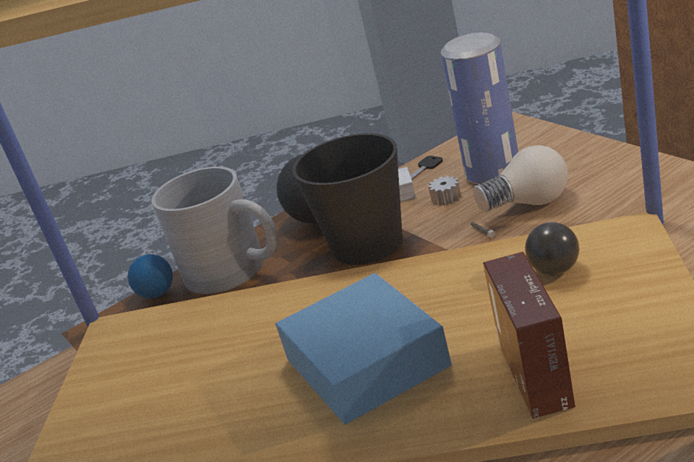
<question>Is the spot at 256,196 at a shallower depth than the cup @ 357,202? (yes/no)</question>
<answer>No</answer>
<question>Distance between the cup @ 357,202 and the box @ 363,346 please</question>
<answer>17.1 cm</answer>
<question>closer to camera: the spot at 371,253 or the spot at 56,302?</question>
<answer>The spot at 371,253</answer>
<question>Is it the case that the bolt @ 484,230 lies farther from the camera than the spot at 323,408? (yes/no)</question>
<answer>Yes</answer>
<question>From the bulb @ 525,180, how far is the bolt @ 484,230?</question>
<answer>5.5 cm</answer>
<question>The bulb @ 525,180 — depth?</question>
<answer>77.0 cm</answer>
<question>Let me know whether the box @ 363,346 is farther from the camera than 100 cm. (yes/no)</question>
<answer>No</answer>
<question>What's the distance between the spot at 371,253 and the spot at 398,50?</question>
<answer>210.5 cm</answer>
